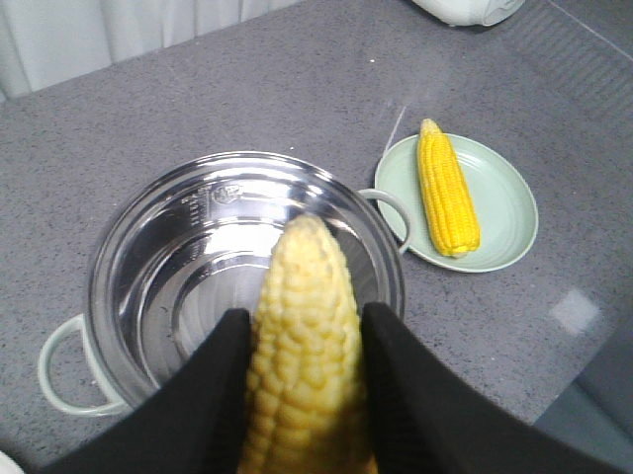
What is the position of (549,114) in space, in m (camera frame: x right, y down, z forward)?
(0.363, -0.151, 0.730)

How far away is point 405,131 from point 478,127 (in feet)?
0.364

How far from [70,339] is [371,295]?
27.6cm

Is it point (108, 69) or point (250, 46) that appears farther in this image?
point (250, 46)

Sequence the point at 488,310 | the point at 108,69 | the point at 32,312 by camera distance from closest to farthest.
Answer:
the point at 32,312 < the point at 488,310 < the point at 108,69

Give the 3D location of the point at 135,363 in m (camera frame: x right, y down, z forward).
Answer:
(-0.112, 0.099, 0.328)

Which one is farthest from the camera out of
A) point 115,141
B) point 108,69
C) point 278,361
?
point 108,69

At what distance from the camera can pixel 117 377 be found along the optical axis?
31.5cm

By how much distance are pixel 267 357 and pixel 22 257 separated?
476mm

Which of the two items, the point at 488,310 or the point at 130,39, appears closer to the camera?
the point at 488,310

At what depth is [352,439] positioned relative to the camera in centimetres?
9.9

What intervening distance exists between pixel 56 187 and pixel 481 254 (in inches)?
18.91

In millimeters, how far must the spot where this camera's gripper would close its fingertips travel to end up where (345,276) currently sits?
20

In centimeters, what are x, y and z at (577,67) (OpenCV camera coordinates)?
(44.4, -24.1, 80.3)

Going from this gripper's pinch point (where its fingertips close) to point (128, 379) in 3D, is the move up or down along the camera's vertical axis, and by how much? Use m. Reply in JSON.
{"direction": "down", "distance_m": 0.075}

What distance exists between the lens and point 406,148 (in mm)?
623

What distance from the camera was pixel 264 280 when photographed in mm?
113

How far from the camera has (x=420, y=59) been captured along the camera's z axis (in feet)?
2.478

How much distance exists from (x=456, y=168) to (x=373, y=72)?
8.99 inches

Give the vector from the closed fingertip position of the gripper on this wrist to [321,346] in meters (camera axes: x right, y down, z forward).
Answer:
(0.003, -0.004, -0.023)

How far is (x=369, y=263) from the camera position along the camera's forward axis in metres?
0.414

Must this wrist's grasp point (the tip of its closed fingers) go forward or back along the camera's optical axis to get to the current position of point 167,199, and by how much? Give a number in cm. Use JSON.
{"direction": "forward", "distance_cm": 28.1}

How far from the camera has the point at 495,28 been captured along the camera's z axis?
0.829m

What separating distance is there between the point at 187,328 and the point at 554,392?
371 millimetres

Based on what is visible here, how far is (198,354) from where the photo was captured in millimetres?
93

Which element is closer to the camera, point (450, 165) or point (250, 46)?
point (450, 165)

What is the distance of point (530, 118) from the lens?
0.719 meters
